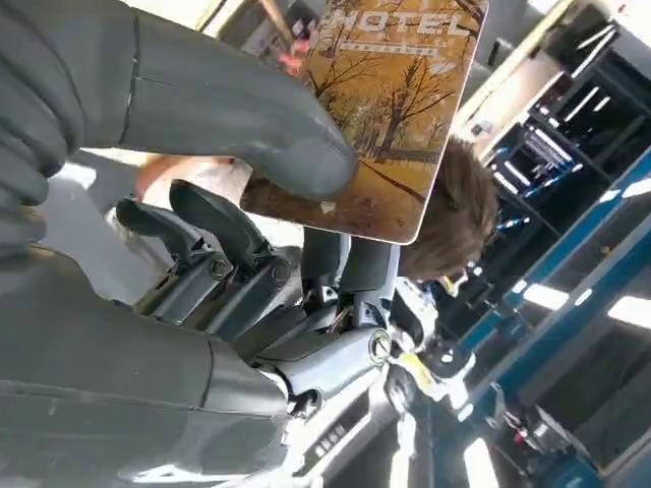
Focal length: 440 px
Which is closer to where the photo was taken from, point <506, 60> or point <354, 430>? I'd say point <506, 60>.
Which is closer to where the photo was taken from, point <644, 397> or point <526, 455>? I'd say point <526, 455>.
Which is closer to where the photo was taken from, point <408, 300> or point <642, 400>? I'd say point <408, 300>.
What distance is point <411, 319> from the camera at? Measure in m. Around 1.88 m.
